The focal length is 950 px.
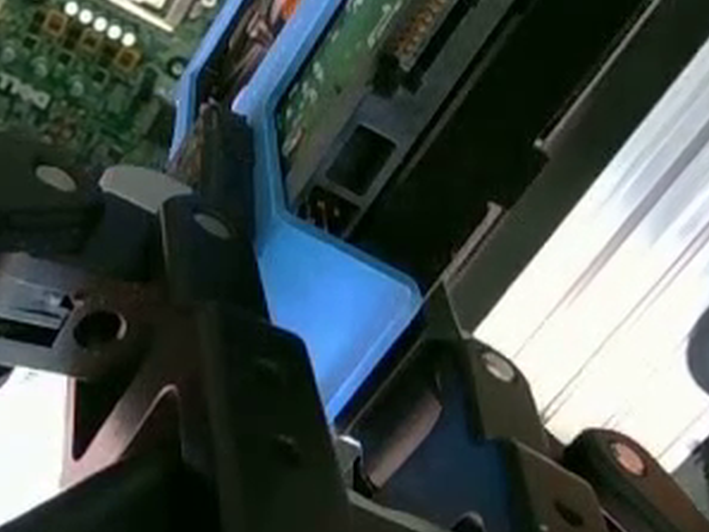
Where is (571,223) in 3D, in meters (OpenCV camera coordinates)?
(0.116, -0.023, 0.528)

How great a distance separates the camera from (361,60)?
13.8 cm

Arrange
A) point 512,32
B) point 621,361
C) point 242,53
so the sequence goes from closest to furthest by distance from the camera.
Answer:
point 512,32 < point 242,53 < point 621,361

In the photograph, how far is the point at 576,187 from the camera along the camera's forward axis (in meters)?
0.323

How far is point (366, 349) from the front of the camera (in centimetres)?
13.6

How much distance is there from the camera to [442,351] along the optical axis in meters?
0.131

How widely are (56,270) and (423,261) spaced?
0.061 meters

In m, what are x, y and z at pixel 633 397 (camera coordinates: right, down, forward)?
(0.166, 0.079, 0.591)

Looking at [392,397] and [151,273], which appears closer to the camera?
[151,273]

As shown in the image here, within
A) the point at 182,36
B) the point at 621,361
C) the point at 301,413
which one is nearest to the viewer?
the point at 301,413

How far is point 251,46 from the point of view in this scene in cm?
20.2

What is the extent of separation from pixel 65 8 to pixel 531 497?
0.385 metres

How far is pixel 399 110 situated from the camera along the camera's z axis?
135 mm

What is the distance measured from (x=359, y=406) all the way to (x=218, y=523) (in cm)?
6.8

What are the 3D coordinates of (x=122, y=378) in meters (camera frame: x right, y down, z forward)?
(-0.027, 0.013, 0.107)

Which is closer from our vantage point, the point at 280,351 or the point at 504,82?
the point at 280,351

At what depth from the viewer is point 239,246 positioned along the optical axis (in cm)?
11.4

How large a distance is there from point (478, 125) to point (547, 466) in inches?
2.08

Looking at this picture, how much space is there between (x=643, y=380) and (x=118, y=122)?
34.3 cm

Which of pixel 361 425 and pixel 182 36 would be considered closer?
pixel 361 425

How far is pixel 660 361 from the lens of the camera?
22.81 inches

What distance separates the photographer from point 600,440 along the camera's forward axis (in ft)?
0.405
